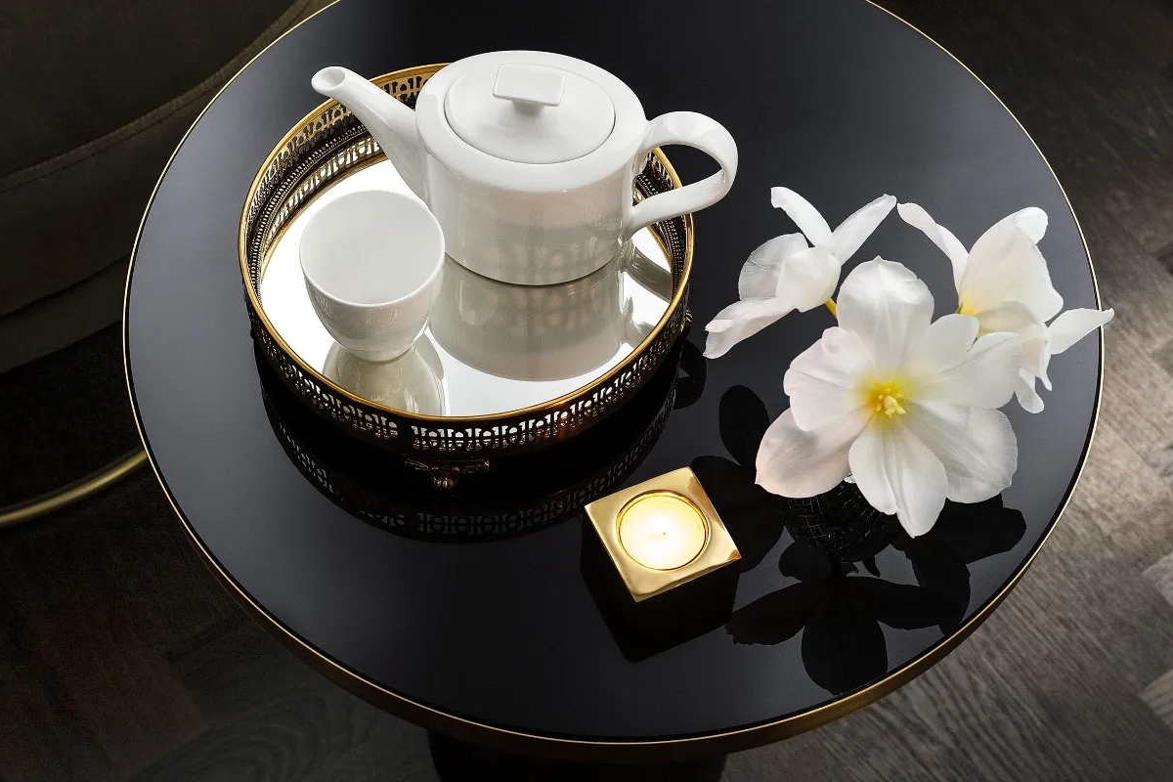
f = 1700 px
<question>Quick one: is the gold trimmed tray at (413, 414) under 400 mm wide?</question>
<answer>yep</answer>
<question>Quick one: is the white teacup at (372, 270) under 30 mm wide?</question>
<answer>nope</answer>
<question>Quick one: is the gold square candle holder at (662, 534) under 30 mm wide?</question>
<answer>nope</answer>
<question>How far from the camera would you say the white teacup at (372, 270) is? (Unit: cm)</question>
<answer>Roughly 88.9 cm.</answer>
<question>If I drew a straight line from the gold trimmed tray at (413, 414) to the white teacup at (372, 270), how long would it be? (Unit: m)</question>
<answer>About 0.101 m, straight-line.</answer>
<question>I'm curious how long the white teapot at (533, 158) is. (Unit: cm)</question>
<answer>Probably 21.0 cm.</answer>
